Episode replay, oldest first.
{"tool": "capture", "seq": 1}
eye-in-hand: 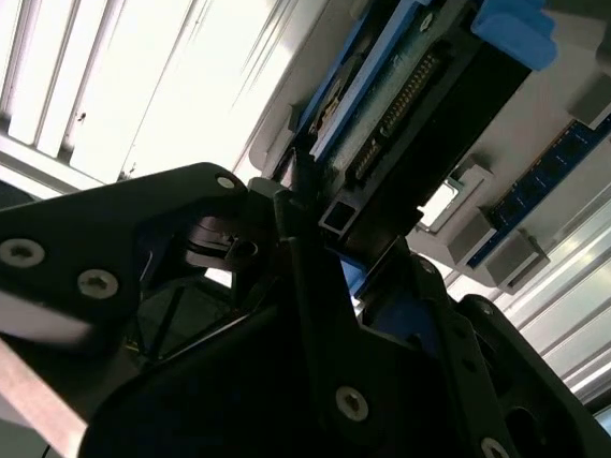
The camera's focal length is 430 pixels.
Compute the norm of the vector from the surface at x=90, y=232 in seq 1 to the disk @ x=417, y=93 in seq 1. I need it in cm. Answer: 8.1
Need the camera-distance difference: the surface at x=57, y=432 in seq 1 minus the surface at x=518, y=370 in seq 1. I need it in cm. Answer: -4.0
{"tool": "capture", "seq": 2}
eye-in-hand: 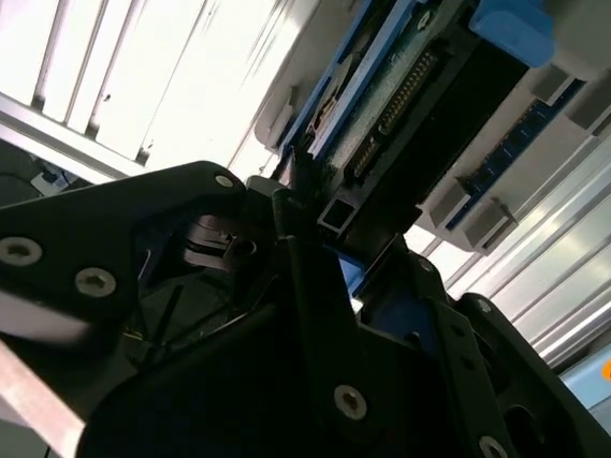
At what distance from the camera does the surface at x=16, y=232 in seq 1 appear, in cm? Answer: 6.9
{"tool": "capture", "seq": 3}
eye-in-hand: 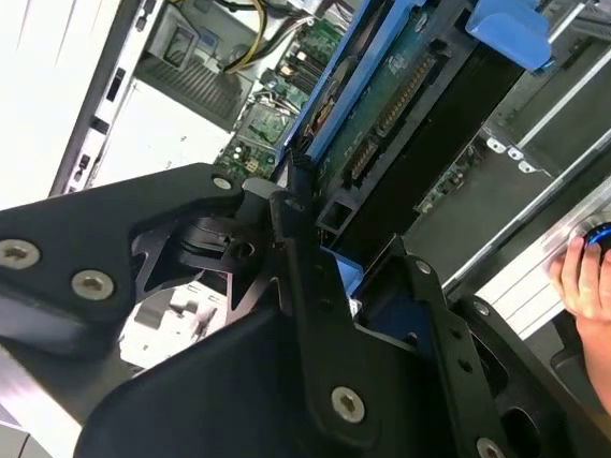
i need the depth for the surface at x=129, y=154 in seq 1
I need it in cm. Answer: 27.9
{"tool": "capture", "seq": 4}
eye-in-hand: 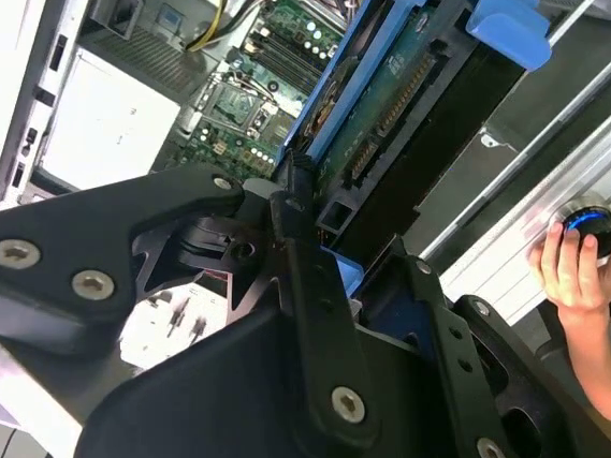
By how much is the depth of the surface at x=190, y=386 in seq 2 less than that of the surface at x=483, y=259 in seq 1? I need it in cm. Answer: 20.7
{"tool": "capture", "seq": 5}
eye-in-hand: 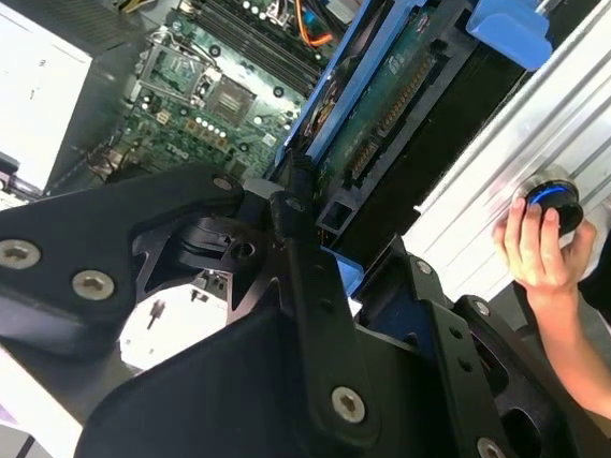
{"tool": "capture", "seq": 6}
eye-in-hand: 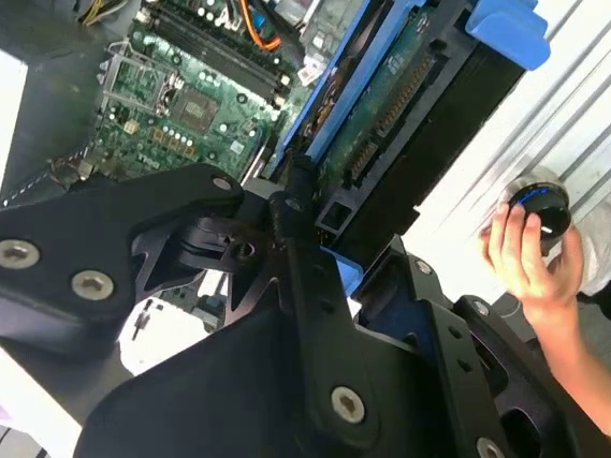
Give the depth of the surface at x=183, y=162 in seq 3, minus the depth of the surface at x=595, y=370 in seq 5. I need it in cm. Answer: -31.5
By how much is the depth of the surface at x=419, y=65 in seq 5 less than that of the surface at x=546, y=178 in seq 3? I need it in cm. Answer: 24.1
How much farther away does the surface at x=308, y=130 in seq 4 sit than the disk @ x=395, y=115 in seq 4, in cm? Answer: 6.4
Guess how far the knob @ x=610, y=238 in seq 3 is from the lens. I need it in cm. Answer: 51.2
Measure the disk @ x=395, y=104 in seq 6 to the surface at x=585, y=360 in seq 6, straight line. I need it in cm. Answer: 62.8
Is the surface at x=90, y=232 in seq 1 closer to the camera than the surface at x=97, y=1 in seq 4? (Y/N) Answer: Y
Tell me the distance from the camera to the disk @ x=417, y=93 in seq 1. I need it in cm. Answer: 10.6
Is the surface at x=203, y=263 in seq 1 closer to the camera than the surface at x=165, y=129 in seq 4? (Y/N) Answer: Y
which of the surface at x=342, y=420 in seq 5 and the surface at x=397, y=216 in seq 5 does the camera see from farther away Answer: surface at x=397, y=216 in seq 5
